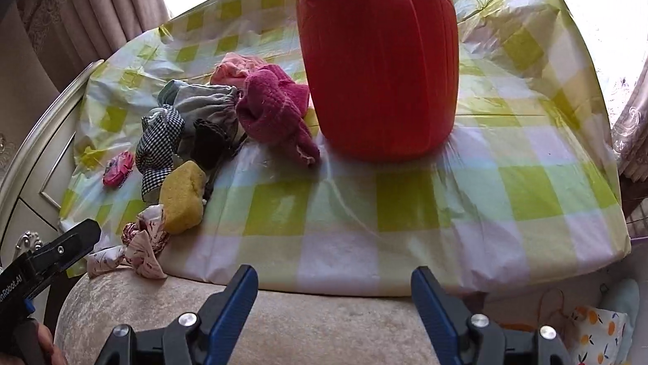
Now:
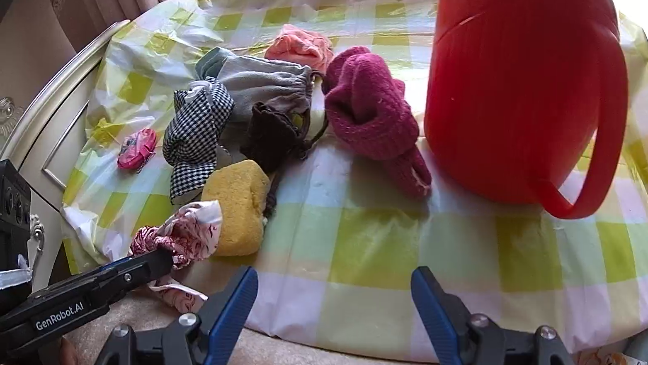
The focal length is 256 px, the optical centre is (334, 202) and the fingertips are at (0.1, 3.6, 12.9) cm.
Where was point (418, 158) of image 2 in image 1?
[302, 138]
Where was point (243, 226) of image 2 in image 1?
[185, 203]
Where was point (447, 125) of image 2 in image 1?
[319, 109]
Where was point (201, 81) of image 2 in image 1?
[159, 108]
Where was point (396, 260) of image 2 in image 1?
[293, 215]
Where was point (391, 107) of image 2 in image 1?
[271, 104]
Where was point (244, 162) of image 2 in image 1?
[187, 162]
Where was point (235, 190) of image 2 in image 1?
[181, 182]
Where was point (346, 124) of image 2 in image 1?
[248, 123]
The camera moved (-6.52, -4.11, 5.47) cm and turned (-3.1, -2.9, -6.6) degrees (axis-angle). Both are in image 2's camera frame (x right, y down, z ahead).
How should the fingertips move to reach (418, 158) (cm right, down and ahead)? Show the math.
In image 1: (302, 138)
Lens distortion: small
Without the rotation = (302, 138) rotated by (3.1, 2.9, 6.6) degrees = (323, 121)
Shift in x = 323 - 418 = -95 px
Pixels from centre = 323 - 334 = -11 px
Depth = (focal length × move right - pixels from centre × move ahead) / shift = (256 × (-6.52) - (-11) × 5.47) / (-95) = (-1669.12 - (-60.17)) / (-95) = -1608.95 / (-95) = 16.9 cm
Right of the camera ≈ 5.8 cm
Down from the camera ≈ -3.1 cm
From the fingertips = (right, down, depth) - fingertips = (5.8, -3.1, 16.9) - (0.1, 3.6, 12.9) = (5.7, -6.7, 4.0) cm
Between the fingers? no
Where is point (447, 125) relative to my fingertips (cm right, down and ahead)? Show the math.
In image 1: (319, 109)
Lens distortion: too large to triangulate
Depth by eye ≈ 14.9 cm
Right of the camera ≈ 7.3 cm
Down from the camera ≈ -5.0 cm
From the fingertips = (right, down, depth) - fingertips = (7.3, -5.0, 14.9) - (0.1, 3.6, 12.9) = (7.2, -8.6, 2.0) cm
Between the fingers? no
